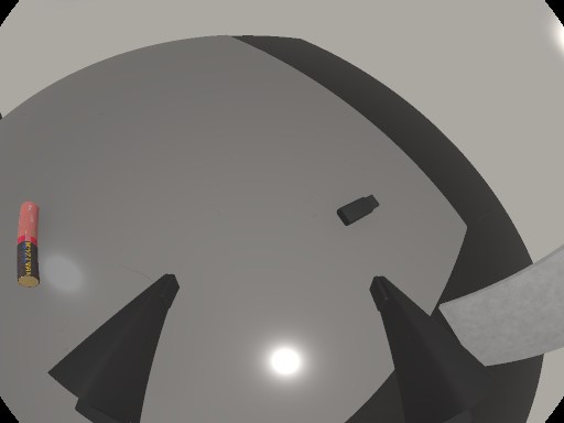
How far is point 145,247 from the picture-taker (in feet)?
0.39

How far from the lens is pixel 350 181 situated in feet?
0.63

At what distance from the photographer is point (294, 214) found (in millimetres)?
157

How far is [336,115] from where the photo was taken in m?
0.26

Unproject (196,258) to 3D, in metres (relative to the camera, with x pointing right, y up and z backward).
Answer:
(-0.054, -0.030, -0.123)

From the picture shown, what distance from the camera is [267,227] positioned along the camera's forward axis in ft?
0.48

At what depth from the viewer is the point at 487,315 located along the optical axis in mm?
727

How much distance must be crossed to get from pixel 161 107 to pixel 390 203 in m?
0.27

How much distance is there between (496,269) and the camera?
4.672ft

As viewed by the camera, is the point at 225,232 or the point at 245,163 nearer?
the point at 225,232

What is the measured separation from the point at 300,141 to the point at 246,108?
0.258ft

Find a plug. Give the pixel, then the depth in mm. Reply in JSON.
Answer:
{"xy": [357, 209], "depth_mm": 164}

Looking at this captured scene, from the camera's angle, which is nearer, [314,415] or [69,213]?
[314,415]

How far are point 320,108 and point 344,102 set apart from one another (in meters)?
0.07

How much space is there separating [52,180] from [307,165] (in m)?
0.26

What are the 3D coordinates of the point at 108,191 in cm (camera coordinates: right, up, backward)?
(-14.2, 1.7, -13.0)

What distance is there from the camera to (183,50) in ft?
1.06

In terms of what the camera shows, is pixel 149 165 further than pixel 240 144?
No
